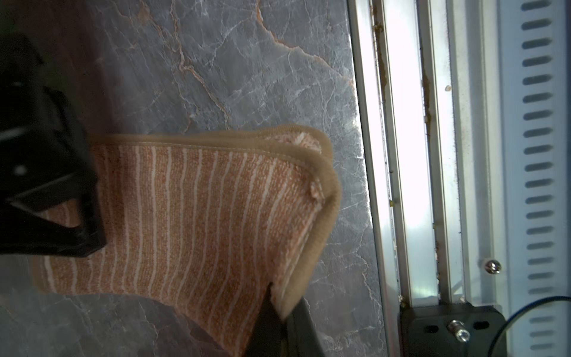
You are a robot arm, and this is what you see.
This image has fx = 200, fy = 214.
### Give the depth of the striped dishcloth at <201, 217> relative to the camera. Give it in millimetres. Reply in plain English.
The estimated depth of the striped dishcloth at <201, 217> from the camera is 143 millimetres.

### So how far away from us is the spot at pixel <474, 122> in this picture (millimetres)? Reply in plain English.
The z-distance from the camera to the spot at pixel <474, 122> is 140 millimetres.

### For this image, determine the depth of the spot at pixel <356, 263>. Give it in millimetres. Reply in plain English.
Measured from the camera, the spot at pixel <356, 263> is 161 millimetres away.

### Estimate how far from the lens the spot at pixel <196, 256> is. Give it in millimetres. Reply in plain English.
The depth of the spot at pixel <196, 256> is 149 millimetres.

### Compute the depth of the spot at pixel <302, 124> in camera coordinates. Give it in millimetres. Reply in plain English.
The z-distance from the camera to the spot at pixel <302, 124> is 151 millimetres.

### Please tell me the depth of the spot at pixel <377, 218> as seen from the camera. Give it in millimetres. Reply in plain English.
The z-distance from the camera to the spot at pixel <377, 218> is 155 millimetres.

